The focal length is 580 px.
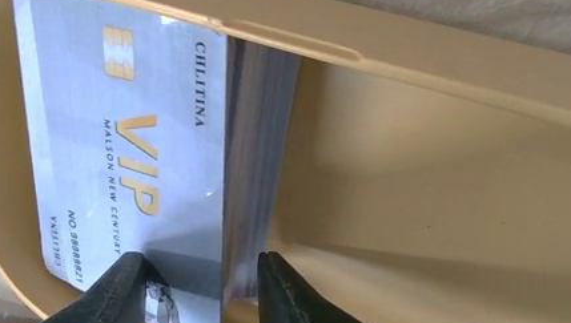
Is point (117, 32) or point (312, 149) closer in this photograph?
point (117, 32)

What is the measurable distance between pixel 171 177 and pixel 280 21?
47 millimetres

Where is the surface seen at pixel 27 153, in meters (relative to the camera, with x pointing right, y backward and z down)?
(-0.076, -0.161, -0.003)

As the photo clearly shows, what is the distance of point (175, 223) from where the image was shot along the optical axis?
5.39 inches

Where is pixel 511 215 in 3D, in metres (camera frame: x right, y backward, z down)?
(0.050, -0.137, 0.013)

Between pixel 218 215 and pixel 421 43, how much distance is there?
0.185ft

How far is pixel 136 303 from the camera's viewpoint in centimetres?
11.9

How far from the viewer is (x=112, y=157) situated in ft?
0.45

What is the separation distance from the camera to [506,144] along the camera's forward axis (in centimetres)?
13.2

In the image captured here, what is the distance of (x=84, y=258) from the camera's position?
6.22 inches

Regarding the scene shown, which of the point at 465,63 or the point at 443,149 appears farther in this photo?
the point at 443,149

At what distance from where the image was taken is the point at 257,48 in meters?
0.12

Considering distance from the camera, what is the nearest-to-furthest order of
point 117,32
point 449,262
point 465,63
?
point 465,63, point 117,32, point 449,262

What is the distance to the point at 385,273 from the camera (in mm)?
157

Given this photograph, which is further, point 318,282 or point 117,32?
point 318,282

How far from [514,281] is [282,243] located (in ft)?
0.19

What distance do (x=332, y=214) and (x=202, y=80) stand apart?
57 millimetres

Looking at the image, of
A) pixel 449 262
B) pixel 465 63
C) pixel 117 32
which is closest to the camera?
pixel 465 63

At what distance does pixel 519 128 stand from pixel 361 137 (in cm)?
3.5

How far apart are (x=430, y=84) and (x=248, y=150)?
0.178 ft

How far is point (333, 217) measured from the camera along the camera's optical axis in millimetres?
156

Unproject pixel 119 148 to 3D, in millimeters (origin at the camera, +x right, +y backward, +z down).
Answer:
(-40, -136, -3)

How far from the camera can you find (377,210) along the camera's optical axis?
151mm
